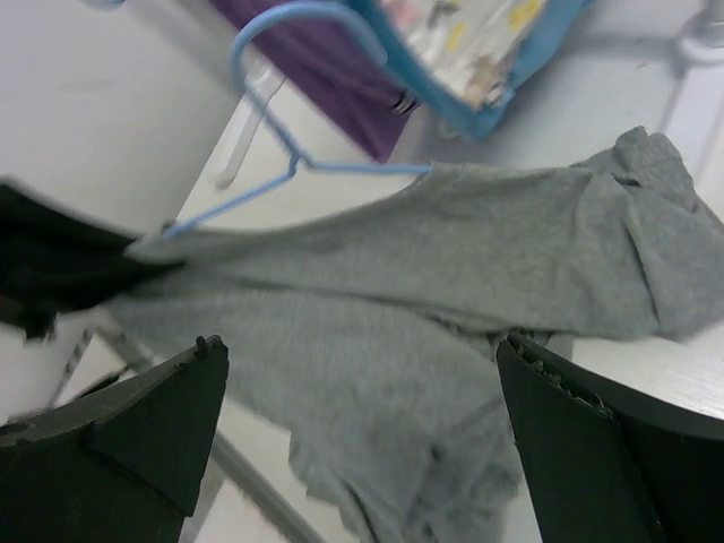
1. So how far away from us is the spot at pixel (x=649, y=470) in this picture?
7.0 centimetres
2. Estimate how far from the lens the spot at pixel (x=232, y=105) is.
82.8 centimetres
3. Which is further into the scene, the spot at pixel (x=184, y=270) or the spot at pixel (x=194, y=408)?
The spot at pixel (x=184, y=270)
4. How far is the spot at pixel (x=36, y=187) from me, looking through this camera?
64.8 centimetres
